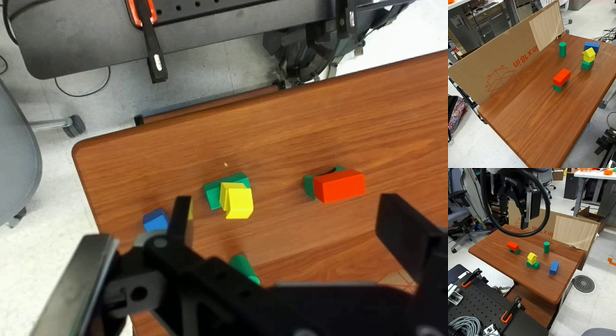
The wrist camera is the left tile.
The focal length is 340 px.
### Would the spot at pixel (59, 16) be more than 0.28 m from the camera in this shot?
Yes

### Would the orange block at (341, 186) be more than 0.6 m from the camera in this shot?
No

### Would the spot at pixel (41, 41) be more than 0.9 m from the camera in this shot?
No

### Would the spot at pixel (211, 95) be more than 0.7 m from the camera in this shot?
Yes

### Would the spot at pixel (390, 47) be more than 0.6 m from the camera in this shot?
Yes

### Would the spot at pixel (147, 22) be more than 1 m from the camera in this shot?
No

